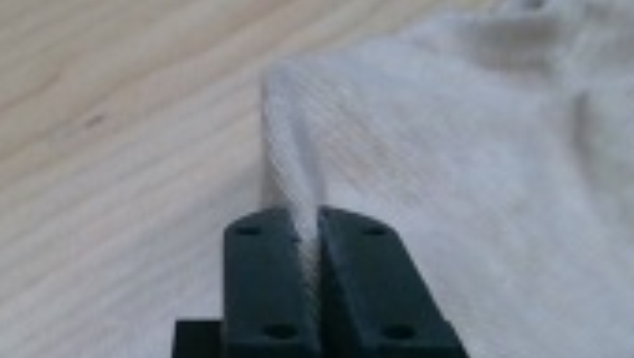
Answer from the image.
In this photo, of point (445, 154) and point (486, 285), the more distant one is point (445, 154).
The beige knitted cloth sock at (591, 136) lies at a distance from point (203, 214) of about 3.6 inches.
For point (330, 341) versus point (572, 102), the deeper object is point (572, 102).
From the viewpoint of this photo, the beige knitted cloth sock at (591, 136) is 6.5 inches away.
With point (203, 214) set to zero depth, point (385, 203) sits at -2.2 inches.
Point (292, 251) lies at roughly 4.0 inches from the camera.
